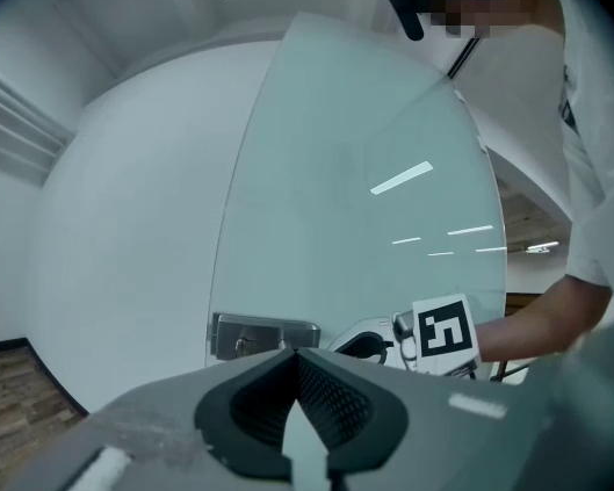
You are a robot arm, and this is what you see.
- How far from the camera would you say the spot at pixel (x=313, y=345) is?
[A] 39.8 cm
[B] 25.5 cm
- [B] 25.5 cm
- Relative to the camera, is the spot at pixel (x=297, y=361) farther off than the spot at pixel (x=226, y=366)?
[A] No
[B] Yes
- [B] Yes
- Which is nearer to the camera, would you say: the spot at pixel (x=247, y=255) or the spot at pixel (x=341, y=141)?
[A] the spot at pixel (x=247, y=255)
[B] the spot at pixel (x=341, y=141)
- [A] the spot at pixel (x=247, y=255)
- The spot at pixel (x=391, y=203) closer than 24 cm to the lens?
[A] No
[B] Yes
- [A] No
- Need depth of the spot at pixel (x=164, y=154) from the camera.
[A] 58.5 cm
[B] 38.6 cm
[C] 88.7 cm
[D] 25.4 cm
- [B] 38.6 cm
- how far is it the spot at pixel (x=341, y=141) to the spot at pixel (x=391, y=203)
[A] 10.5 cm
[B] 21.6 cm
- [B] 21.6 cm
- What distance separates the spot at pixel (x=313, y=345) from the spot at pixel (x=164, y=154)?
[A] 16.0 cm
[B] 31.4 cm
[C] 61.8 cm
[D] 121.4 cm
- [C] 61.8 cm
- In the actual world, the spot at pixel (x=226, y=366) is how far from the spot at pixel (x=297, y=361)?
[A] 0.4 cm
[B] 4.1 cm
[C] 1.9 cm
[D] 0.9 cm
- [B] 4.1 cm
